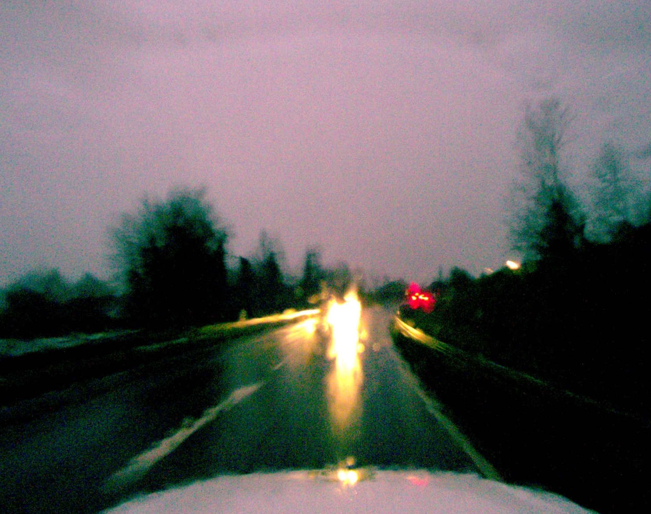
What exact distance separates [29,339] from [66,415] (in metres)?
23.2

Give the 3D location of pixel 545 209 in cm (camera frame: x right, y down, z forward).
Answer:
(1284, -268, 2520)

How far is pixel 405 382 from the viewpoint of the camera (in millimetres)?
8484

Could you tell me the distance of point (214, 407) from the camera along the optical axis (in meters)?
6.26

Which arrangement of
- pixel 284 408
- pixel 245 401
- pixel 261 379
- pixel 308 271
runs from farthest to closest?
pixel 308 271, pixel 261 379, pixel 245 401, pixel 284 408

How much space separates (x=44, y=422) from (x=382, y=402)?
4740 mm

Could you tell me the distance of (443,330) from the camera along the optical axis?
2425cm

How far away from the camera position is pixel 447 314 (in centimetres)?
3019

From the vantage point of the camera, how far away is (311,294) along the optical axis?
53168mm

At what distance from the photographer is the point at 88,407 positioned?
6.46 metres

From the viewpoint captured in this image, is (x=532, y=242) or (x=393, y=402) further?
(x=532, y=242)

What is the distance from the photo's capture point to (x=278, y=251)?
3933cm

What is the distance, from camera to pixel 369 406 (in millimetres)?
6314

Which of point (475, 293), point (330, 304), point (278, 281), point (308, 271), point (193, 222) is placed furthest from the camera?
point (308, 271)

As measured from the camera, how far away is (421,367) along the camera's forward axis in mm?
10752

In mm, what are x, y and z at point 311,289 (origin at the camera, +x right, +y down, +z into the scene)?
(-1667, 4029, 53435)

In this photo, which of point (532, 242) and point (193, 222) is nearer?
point (193, 222)

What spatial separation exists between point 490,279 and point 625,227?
1107 centimetres

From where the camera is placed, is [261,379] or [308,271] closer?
[261,379]

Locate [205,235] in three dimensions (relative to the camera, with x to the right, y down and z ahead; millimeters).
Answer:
(-6677, -1130, 24595)

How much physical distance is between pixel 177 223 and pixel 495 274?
20.6 metres

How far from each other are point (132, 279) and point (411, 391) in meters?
41.8

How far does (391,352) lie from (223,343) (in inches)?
284
